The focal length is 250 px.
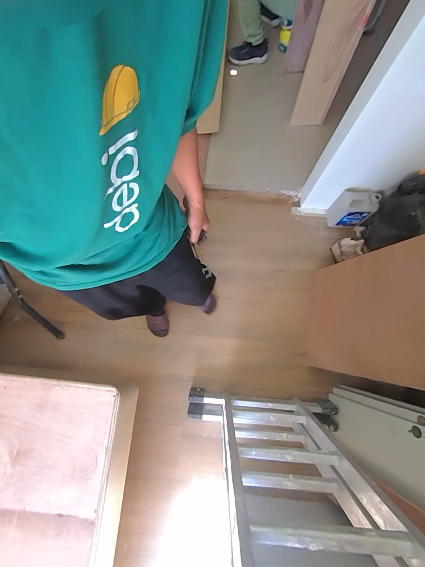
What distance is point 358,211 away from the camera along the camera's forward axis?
1.225 meters

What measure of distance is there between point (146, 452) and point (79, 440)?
0.481m

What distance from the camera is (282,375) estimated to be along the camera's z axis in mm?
1242

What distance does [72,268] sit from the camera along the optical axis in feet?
1.623

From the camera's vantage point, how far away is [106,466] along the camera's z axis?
75.1 centimetres

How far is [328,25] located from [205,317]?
4.581 feet

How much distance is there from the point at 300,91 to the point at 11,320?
1910mm

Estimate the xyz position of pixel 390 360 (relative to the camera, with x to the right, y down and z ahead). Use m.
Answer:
(0.636, 0.276, 0.890)

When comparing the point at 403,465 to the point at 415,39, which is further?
the point at 403,465

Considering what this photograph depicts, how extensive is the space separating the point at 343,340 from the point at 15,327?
1.596m

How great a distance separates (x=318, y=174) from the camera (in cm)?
117.1

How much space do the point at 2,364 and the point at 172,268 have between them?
3.761ft

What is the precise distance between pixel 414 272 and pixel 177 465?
4.099 ft

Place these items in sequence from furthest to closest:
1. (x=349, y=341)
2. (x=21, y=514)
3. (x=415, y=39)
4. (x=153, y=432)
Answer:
(x=153, y=432) > (x=349, y=341) > (x=21, y=514) > (x=415, y=39)

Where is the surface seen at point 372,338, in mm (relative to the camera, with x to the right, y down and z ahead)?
(624, 216, 973)

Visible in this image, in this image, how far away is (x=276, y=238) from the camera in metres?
1.443

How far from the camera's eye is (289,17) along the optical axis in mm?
1366

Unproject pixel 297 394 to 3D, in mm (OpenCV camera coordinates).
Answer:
(408, 533, 1196)

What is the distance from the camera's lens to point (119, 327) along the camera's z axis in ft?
4.400

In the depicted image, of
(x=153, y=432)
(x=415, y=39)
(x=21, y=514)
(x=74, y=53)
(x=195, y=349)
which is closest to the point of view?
(x=74, y=53)

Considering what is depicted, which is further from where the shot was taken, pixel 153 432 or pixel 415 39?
pixel 153 432

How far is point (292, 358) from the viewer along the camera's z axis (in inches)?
49.42

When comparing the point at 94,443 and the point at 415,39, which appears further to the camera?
the point at 94,443
